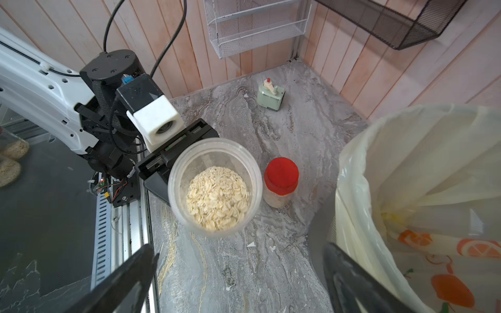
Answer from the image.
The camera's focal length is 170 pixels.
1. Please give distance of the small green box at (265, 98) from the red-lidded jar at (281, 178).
Roughly 12.9 in.
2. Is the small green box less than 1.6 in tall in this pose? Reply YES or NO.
NO.
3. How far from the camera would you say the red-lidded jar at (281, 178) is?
Roughly 13.8 in.
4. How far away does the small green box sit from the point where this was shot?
Roughly 23.4 in.
